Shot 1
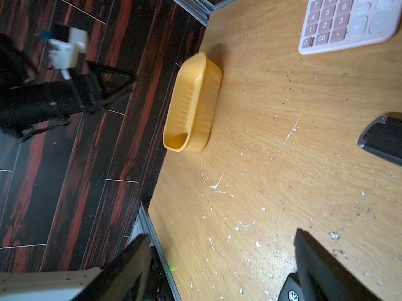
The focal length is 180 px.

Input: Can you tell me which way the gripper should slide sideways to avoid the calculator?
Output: Left.
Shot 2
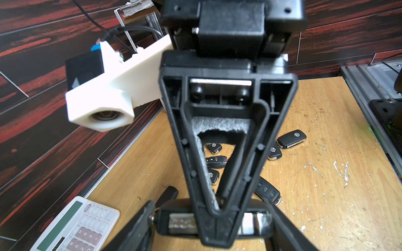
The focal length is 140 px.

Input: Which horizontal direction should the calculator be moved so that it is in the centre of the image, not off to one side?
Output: Right.
